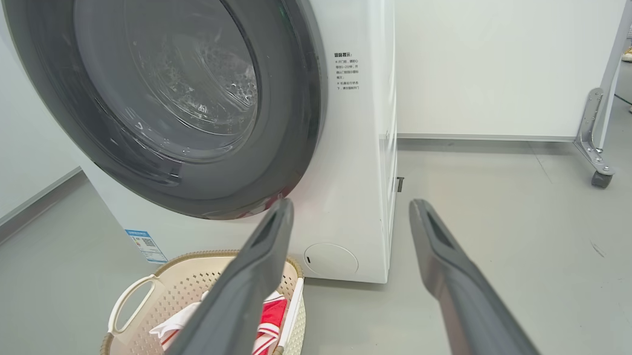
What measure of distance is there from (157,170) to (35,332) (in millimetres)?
510

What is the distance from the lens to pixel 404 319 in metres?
0.526

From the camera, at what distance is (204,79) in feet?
1.485

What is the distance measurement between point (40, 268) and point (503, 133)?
4.453 feet

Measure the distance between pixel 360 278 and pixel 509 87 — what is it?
0.666 metres

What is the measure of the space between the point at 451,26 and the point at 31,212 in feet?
4.625

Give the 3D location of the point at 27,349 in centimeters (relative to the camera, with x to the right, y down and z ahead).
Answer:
(-59.1, 35.2, 60.9)

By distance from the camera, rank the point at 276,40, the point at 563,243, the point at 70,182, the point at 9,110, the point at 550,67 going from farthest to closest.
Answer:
the point at 70,182, the point at 9,110, the point at 550,67, the point at 563,243, the point at 276,40

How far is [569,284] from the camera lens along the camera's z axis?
0.527m

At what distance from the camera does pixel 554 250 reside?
1.958 feet

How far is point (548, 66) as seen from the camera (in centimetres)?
71.8

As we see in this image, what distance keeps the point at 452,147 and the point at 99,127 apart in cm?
96.0

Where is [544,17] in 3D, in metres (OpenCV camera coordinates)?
(0.549, -0.386, 0.662)

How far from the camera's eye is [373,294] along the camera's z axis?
0.578 m

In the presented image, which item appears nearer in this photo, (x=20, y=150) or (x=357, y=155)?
(x=357, y=155)

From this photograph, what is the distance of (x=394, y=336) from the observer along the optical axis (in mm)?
504

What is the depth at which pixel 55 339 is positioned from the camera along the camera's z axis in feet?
2.029

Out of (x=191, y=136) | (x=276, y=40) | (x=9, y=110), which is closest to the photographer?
(x=276, y=40)

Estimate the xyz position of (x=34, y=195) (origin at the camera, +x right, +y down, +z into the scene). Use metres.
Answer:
(-0.906, 0.059, 0.983)

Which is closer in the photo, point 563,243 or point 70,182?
point 563,243

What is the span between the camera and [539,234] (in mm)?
638

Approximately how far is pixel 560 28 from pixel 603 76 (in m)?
0.177

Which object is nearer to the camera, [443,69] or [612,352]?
[612,352]
